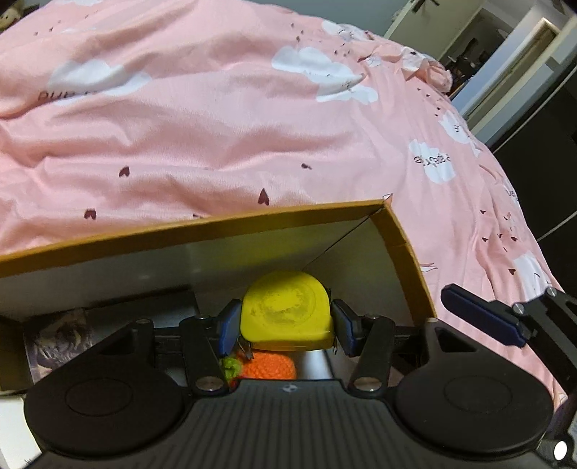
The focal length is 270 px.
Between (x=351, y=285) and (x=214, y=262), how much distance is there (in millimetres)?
86

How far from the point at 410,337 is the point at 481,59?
5470mm

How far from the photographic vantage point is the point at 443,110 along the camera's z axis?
2.212 feet

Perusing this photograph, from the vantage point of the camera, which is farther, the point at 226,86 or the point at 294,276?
the point at 226,86

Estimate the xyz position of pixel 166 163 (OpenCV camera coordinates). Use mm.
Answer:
(-113, -71, 222)

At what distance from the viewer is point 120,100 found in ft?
0.645

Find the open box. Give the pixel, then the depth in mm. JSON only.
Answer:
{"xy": [404, 253], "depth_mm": 123}

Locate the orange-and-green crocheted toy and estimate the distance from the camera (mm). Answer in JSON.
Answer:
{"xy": [268, 364], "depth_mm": 143}

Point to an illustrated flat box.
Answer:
(60,342)

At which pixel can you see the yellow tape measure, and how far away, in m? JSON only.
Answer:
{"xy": [286, 312], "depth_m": 0.139}

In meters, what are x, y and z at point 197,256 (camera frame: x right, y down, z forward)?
(-0.040, 0.007, 0.112)

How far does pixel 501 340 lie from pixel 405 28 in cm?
194.3

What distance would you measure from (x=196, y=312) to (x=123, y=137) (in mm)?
184

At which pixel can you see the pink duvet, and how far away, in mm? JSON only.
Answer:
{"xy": [216, 126], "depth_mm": 238}

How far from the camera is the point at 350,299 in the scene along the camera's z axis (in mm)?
168

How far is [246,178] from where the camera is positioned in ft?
0.737

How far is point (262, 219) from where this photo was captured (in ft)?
0.326

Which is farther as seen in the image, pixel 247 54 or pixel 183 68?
pixel 247 54

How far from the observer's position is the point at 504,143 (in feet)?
4.408

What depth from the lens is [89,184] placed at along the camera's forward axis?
0.177 m

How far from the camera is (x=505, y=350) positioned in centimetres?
23.8

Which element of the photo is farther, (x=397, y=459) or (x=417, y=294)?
(x=417, y=294)
